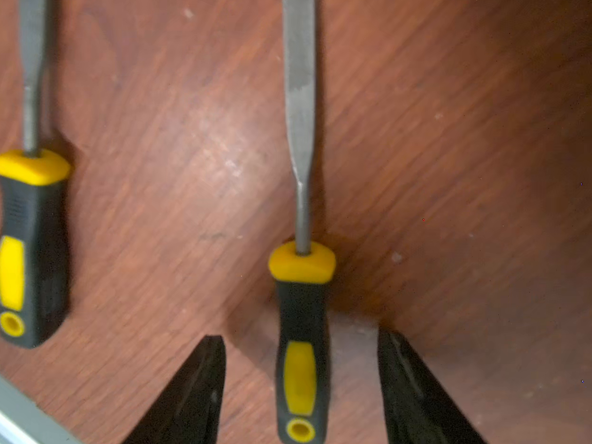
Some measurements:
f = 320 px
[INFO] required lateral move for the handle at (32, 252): left
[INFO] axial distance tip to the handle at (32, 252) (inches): 0.3
